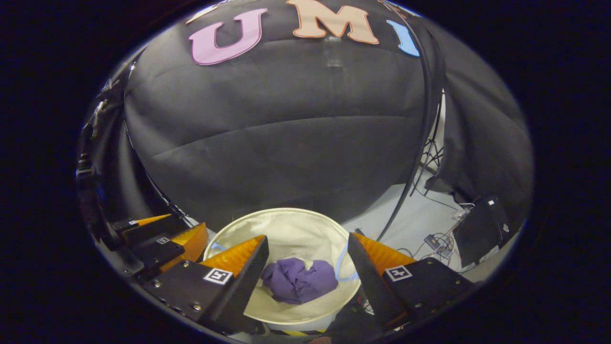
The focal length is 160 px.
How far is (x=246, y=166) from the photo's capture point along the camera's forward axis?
1.681ft

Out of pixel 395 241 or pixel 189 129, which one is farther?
pixel 395 241

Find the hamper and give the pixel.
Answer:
(286, 224)

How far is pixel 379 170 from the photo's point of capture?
709mm

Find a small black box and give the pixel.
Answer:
(472, 229)

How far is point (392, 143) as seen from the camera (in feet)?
2.001

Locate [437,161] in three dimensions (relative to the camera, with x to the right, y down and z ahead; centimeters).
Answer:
(112.6, -14.3, 95.4)

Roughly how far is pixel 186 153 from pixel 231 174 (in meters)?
0.199

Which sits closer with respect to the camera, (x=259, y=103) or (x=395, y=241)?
(x=259, y=103)

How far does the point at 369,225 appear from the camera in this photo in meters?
1.042

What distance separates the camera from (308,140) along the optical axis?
51.2cm

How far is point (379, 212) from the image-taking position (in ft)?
3.599

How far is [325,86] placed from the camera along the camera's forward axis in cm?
41.4

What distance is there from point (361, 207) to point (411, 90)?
0.807 meters

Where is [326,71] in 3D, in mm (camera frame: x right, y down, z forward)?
(65, -386, 385)

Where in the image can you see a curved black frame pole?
[420, 143]

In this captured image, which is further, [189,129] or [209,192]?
[209,192]

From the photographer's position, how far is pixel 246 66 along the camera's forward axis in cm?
32.5

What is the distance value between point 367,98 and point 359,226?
0.978 m

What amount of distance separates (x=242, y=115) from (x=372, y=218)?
1142mm
